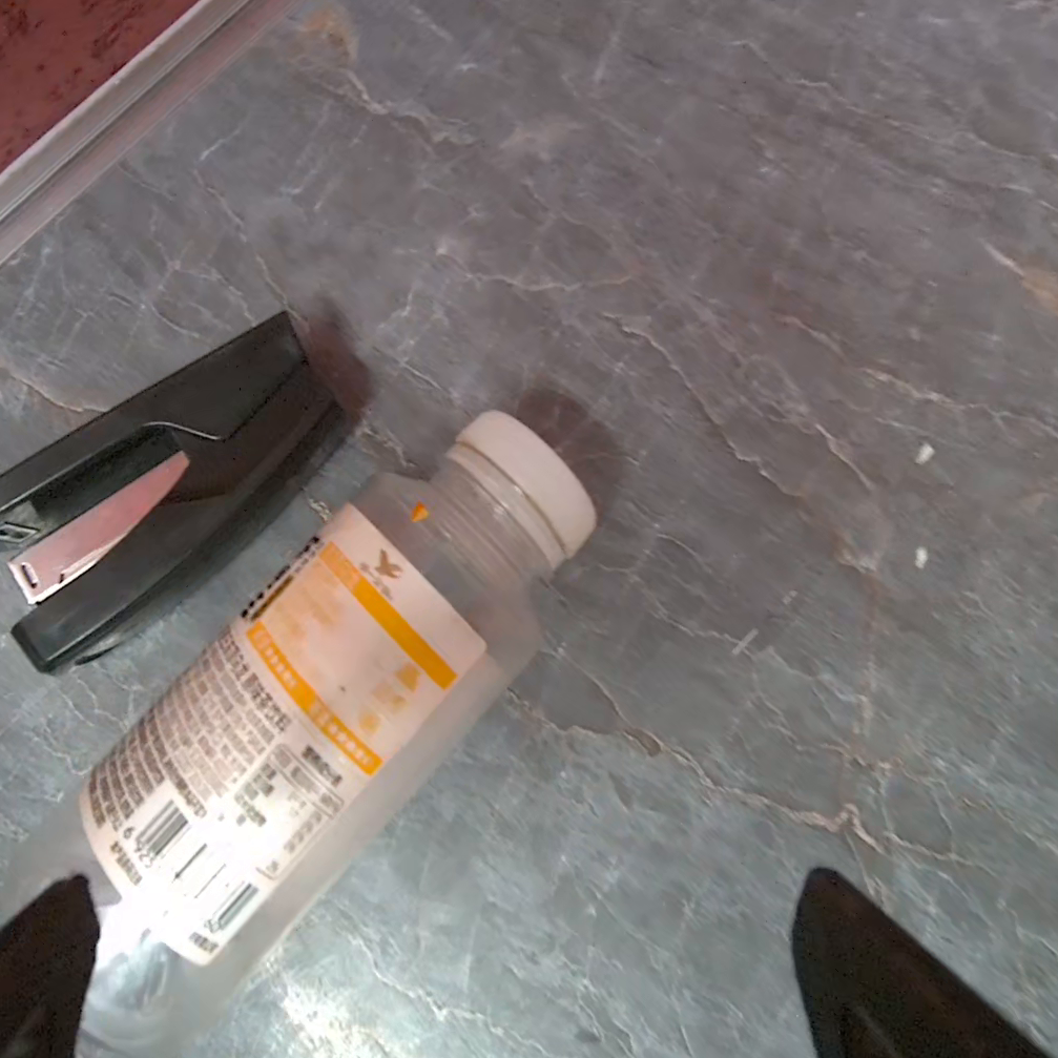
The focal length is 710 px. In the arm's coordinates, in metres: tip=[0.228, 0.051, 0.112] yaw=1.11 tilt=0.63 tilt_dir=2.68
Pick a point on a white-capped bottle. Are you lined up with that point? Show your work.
White-capped bottle: at (308, 722)
Going straight down, the gripper lands at: (435, 773)
Gap right in the picture: about -0.026 m
Gap up in the picture: about 0.019 m
Picture right, in the arm's axes = (cos(yaw), sin(yaw)) = (cos(1.11), sin(1.11)) = (0.445, 0.896)
Picture up, in the arm's axes = (-sin(yaw), cos(yaw)) = (-0.896, 0.445)
Move = gap right * picture right + gap up * picture up = -0.026 * (0.445, 0.896) + 0.019 * (-0.896, 0.445) = (-0.029, -0.015) m
Target = tip + move = (0.228, 0.051) + (-0.029, -0.015) = (0.199, 0.036) m
Distance to move = sqrt((-0.029)^2 + (-0.015)^2) = 0.033 m
Lined up (within 0.02 m)? 0.033 >= 0.02, so no
